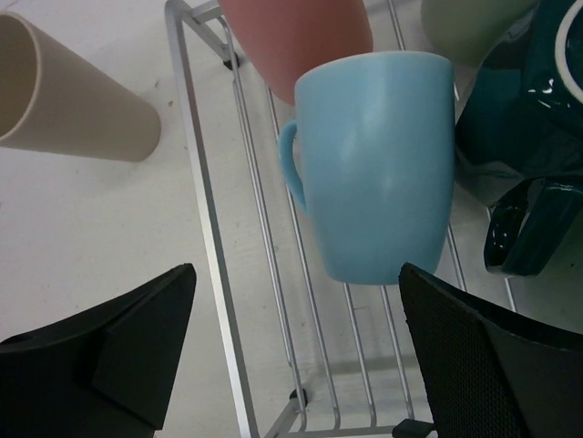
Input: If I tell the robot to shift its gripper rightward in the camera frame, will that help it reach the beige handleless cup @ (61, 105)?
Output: no
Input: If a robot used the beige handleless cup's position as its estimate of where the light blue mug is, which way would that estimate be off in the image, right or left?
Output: left
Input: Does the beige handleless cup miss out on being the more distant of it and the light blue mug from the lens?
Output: no
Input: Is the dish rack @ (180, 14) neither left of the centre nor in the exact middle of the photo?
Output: no
